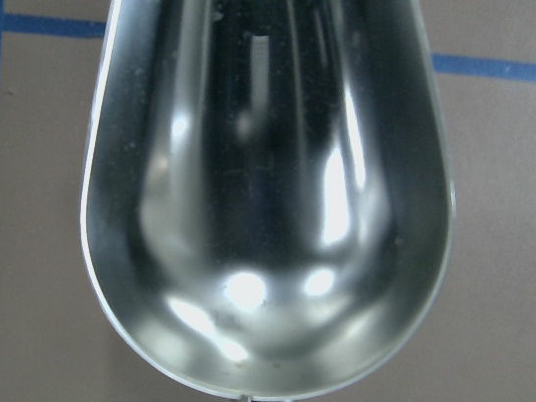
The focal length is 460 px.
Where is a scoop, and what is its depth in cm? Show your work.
Pixel: (266, 198)
Edges: (82, 237), (449, 237)
Span in pixels = 449 - 82 = 367 px
True span ≈ 11.8 cm
Distance from the camera = focal length * true span / span in pixels = 460 * 11.8 / 367 = 14.8 cm
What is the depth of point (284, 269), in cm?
15.6
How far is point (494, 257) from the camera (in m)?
0.265
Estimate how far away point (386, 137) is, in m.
0.159
